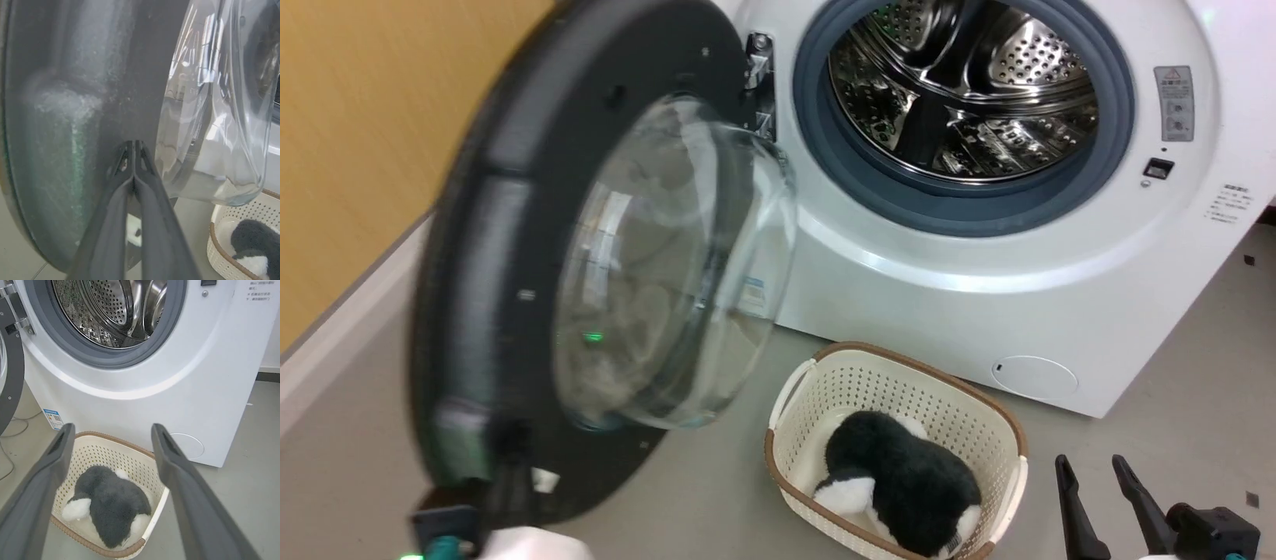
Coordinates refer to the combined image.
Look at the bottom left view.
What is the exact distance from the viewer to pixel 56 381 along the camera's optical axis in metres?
0.523

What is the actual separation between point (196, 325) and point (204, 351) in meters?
0.048

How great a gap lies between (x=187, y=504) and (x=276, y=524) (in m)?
0.559

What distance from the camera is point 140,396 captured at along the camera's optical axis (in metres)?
0.474

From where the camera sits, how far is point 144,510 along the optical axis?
1.349 feet

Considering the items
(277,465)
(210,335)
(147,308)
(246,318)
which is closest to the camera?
(246,318)

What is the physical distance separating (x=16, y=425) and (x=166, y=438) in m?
0.932

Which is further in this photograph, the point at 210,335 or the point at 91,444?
the point at 91,444

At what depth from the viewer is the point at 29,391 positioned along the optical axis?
1.017 m

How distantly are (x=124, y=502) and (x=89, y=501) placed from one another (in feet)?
0.307

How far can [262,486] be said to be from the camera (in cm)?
55.9

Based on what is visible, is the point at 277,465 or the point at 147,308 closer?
the point at 277,465

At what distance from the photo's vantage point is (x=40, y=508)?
0.063 metres

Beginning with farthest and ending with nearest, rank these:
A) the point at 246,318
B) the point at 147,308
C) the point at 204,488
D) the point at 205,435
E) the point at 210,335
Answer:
the point at 147,308 → the point at 205,435 → the point at 210,335 → the point at 246,318 → the point at 204,488

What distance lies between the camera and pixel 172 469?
0.278 feet

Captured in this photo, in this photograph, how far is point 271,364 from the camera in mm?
831

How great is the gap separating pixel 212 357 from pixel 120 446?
0.303 m

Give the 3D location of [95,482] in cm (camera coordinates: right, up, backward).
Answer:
(-11.0, -15.5, -46.7)

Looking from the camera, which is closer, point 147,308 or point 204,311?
point 204,311

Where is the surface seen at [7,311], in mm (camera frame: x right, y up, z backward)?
(-300, 248, -385)

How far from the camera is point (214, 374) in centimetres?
38.3

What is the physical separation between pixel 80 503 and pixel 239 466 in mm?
461

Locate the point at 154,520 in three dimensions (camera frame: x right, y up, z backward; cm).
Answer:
(2.5, -17.9, -34.9)
